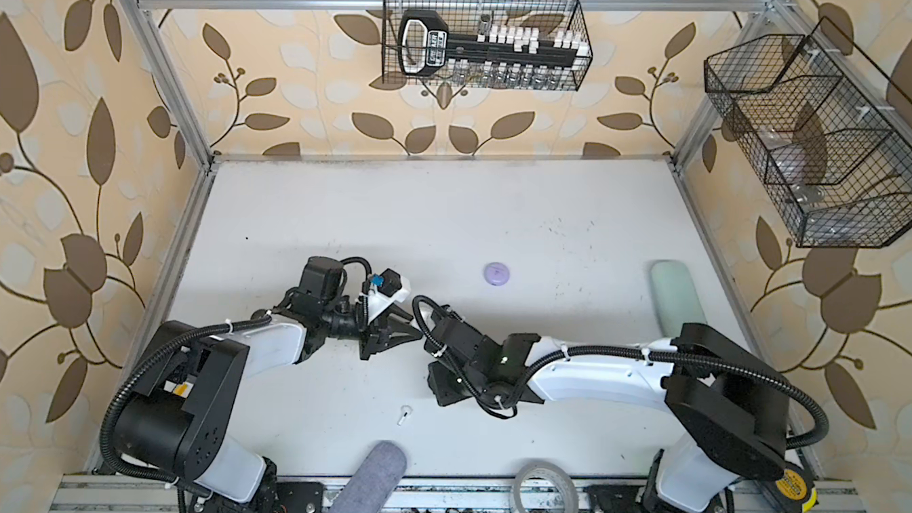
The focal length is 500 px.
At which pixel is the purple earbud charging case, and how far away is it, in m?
(496, 274), 1.003 m
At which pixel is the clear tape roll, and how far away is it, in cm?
(544, 497), 76.6 cm
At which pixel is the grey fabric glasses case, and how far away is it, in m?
(359, 501), 0.729 m
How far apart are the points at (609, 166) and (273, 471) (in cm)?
97.7
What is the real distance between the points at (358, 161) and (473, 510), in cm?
77.5
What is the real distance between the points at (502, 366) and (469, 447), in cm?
26.8
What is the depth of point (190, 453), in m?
0.439
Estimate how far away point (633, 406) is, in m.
0.522
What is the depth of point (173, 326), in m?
0.506
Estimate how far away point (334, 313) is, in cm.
77.3
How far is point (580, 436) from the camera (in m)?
0.847
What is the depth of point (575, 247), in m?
1.061
